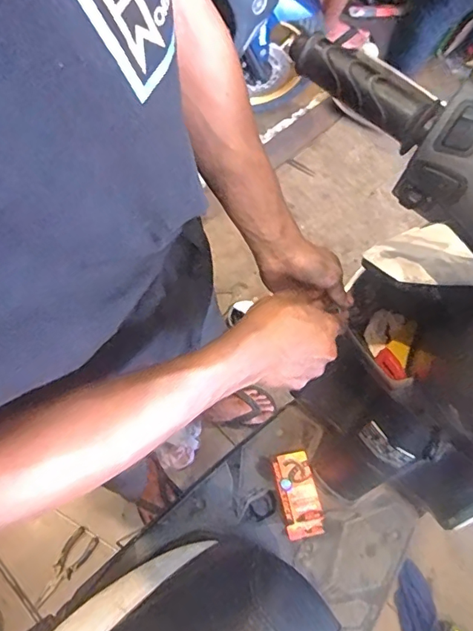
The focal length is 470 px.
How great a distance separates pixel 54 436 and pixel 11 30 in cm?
21.4

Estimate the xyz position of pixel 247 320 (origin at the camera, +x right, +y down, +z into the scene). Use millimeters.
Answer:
(10, 4, 402)

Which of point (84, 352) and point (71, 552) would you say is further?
point (71, 552)

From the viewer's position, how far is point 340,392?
861 mm

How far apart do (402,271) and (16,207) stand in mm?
365

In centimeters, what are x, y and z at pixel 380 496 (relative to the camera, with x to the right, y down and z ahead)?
(31.7, 39.8, 103.9)

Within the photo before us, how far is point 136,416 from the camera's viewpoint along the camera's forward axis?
321 mm

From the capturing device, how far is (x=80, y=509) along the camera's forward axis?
1343 mm

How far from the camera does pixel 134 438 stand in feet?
1.044

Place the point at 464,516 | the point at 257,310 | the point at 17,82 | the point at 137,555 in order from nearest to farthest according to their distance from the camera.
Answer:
the point at 17,82 < the point at 257,310 < the point at 464,516 < the point at 137,555

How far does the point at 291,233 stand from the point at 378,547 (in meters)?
0.770

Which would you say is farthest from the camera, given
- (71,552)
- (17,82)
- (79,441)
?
(71,552)

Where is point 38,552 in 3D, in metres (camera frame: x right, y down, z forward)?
(-0.552, 0.660, 1.318)

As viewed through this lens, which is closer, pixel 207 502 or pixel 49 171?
pixel 49 171

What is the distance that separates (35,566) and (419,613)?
1.024 meters

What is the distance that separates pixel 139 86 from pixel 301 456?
0.932 meters

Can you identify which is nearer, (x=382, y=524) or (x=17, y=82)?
(x=17, y=82)

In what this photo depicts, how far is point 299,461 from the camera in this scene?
1.028m

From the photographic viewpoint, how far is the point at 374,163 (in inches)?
75.21

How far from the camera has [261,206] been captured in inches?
18.58

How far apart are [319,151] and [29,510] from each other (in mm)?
1864

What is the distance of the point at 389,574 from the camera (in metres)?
0.950

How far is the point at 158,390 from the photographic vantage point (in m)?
0.337
